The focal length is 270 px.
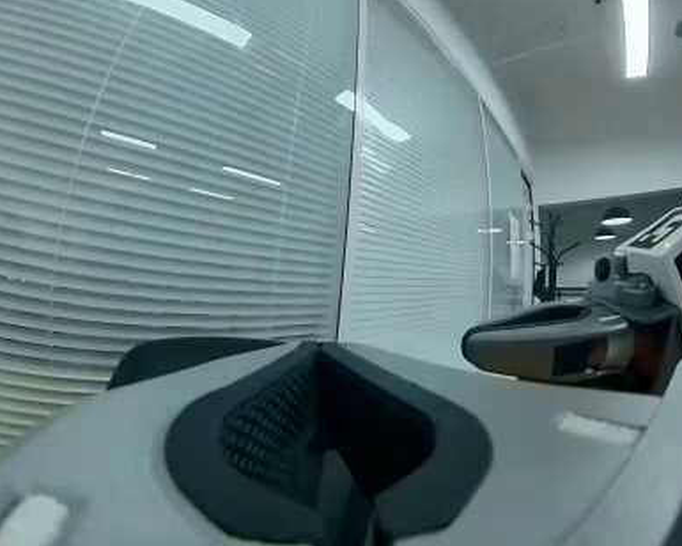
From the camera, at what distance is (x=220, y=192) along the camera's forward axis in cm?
41.8

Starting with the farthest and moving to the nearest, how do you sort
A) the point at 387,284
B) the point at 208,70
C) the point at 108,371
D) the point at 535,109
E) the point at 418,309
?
the point at 535,109 → the point at 418,309 → the point at 387,284 → the point at 208,70 → the point at 108,371

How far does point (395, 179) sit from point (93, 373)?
2.683 feet

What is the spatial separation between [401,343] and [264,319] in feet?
1.50

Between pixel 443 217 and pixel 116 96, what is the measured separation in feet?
3.37

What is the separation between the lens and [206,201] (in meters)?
0.40

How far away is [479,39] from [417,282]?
2.29 m

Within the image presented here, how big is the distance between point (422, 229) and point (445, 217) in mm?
195

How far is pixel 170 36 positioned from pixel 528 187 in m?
3.67

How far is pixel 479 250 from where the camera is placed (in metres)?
1.27

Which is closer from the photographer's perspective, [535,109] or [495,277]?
[495,277]

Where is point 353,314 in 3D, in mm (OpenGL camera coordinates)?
(30, -100, -652)

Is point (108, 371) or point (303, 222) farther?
point (303, 222)

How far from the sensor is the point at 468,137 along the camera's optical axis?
1.21m

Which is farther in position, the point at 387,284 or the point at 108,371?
the point at 387,284

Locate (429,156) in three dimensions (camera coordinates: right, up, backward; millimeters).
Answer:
(334, 413, -901)

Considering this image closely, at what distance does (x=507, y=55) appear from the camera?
177.1 centimetres

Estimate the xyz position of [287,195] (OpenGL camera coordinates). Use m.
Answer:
(-0.107, 0.154, -0.514)

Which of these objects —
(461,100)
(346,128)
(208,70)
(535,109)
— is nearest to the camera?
(208,70)

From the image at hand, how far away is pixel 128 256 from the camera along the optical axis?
12.87 inches

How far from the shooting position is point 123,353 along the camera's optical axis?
1.084 ft

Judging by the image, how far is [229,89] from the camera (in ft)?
1.31

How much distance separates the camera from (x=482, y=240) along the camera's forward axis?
130.9 centimetres
